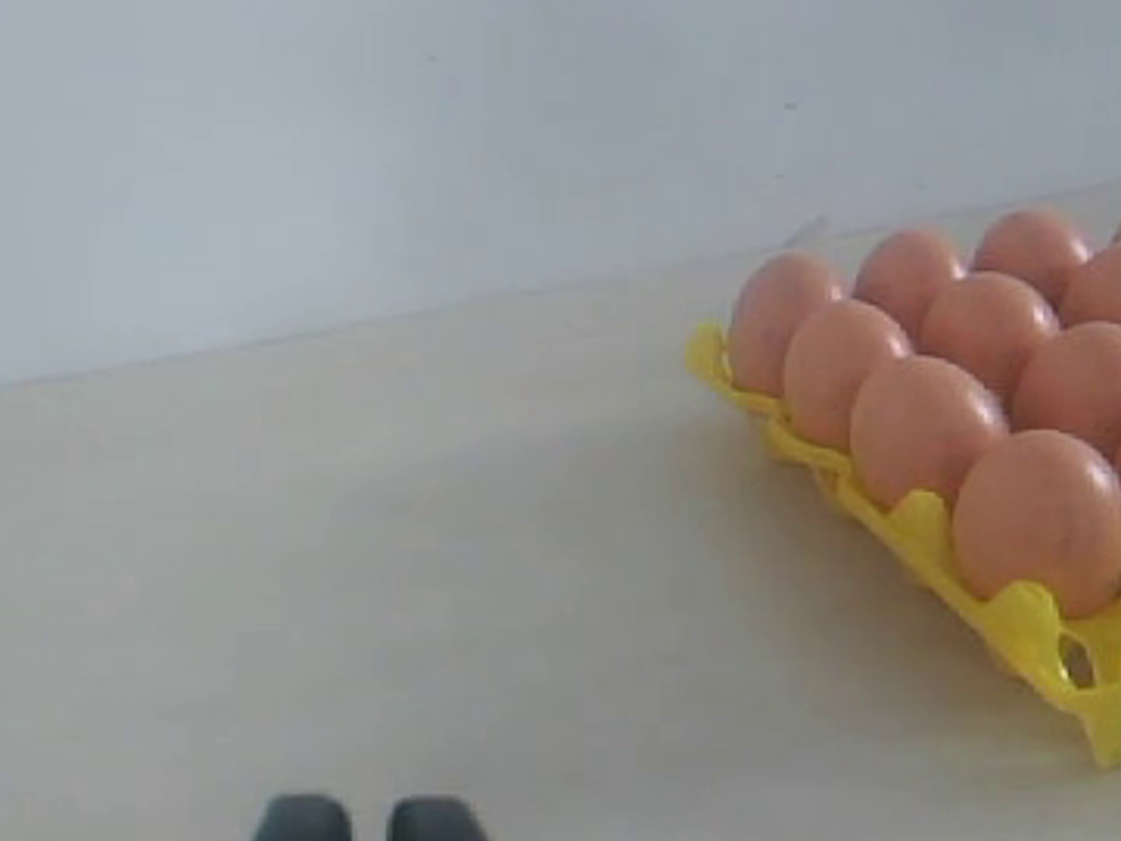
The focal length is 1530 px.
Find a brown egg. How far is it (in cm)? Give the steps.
Position in the image: (1041, 512)
Opposite edges: (1032, 581), (1064, 435)
Span in the image = sqrt((1064 - 1032)^2 + (581 - 435)^2) = 149 px
Physical span ≈ 3.6 cm
Depth = focal length * physical span / span in the image = 1530 * 3.6 / 149 = 37.0 cm
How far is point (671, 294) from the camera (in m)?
0.709
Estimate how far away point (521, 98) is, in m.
0.676
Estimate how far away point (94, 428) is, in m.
0.636
